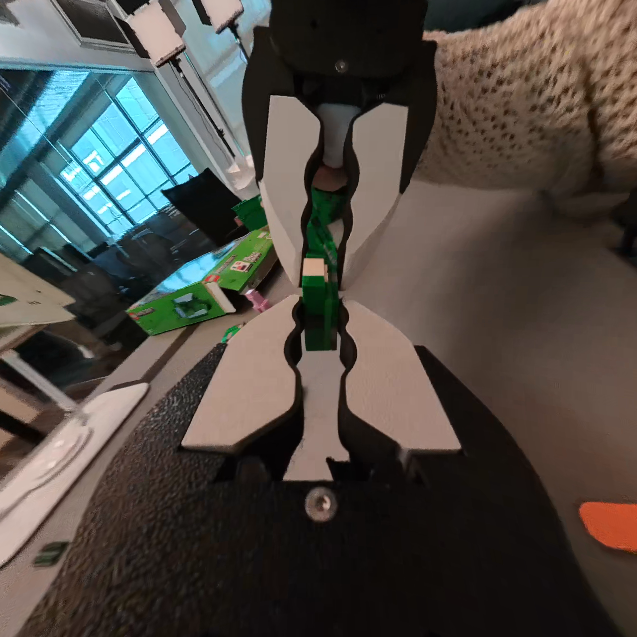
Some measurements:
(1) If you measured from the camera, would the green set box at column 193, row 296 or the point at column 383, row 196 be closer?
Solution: the point at column 383, row 196
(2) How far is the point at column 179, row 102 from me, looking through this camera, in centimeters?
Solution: ~356.6 centimeters
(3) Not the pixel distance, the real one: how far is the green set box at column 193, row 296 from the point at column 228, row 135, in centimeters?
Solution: ~446.1 centimeters
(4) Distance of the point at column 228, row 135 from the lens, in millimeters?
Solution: ~3918 millimeters
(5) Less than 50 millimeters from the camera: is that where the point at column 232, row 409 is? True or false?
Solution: false
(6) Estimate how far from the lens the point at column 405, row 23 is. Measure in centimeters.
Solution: ~12.4 centimeters
